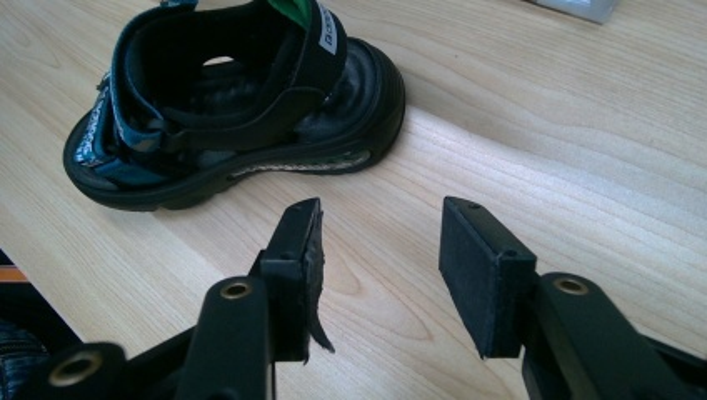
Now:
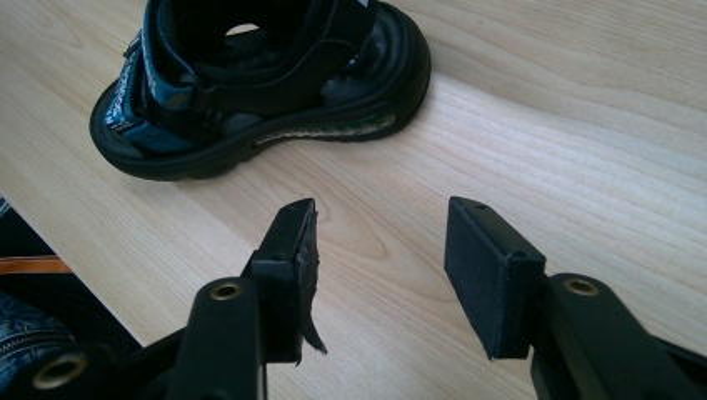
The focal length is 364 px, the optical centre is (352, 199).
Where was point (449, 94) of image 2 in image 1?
[424, 128]
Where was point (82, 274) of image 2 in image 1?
[56, 303]
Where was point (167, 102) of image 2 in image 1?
[135, 146]
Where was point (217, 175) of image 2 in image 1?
[194, 206]
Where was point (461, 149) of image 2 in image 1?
[434, 184]
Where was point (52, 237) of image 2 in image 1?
[25, 264]
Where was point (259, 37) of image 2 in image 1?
[235, 68]
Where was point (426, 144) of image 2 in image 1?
[401, 179]
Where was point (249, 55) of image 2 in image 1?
[225, 87]
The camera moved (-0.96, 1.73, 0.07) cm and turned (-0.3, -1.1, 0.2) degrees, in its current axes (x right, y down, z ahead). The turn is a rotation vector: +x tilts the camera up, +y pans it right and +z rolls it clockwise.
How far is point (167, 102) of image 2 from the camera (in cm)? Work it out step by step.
Match in image 1: (135, 146)
Lens distortion: small
With the camera's turn undone = (135, 146) rotated by (0.3, 1.1, -0.2) degrees = (144, 145)
Disparity in y = 145 - 102 = 43 px
Pixels from centre = 145 - 199 = -54 px
Depth = (focal length * move down - pixels from centre * move ahead) / disparity = (364 * 1.73 - (-54) * 0.07) / 43 = (629.72 - (-3.78)) / 43 = 633.5 / 43 = 14.7 cm
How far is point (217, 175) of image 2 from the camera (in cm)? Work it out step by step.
Match in image 1: (194, 206)
Lens distortion: small
With the camera's turn undone = (194, 206) rotated by (0.3, 1.1, -0.2) degrees = (202, 205)
Disparity in y = 205 - 175 = 30 px
Pixels from centre = 205 - 199 = 6 px
Depth = (focal length * move down - pixels from centre * move ahead) / disparity = (364 * 1.73 - 6 * 0.07) / 30 = (629.72 - 0.42) / 30 = 629.3 / 30 = 21.0 cm
